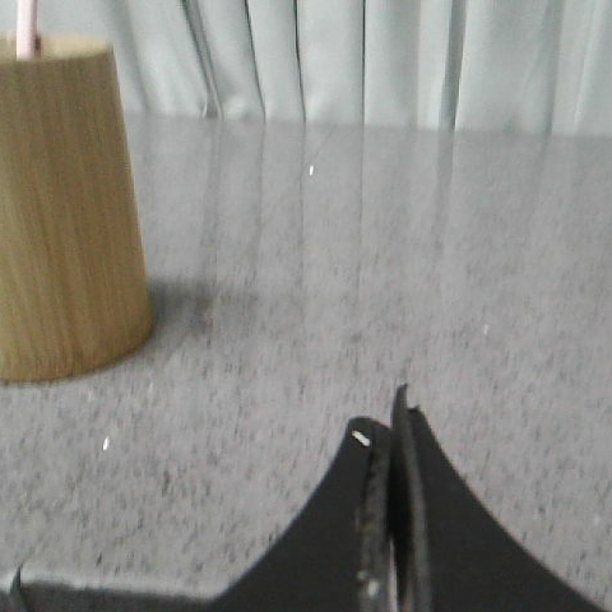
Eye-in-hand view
How far in front of the tool tip does the pale pink chopstick sit along the gripper's axis, ignoring sideways offset? Answer: 0.187 metres
Give the along-axis distance from the fingertip plane to the bamboo holder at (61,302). Answer: 0.142 metres
Relative to my gripper, is the bamboo holder on the left or the right? Answer: left
image from the wrist: is it up or down to get on the pale pink chopstick Answer: up
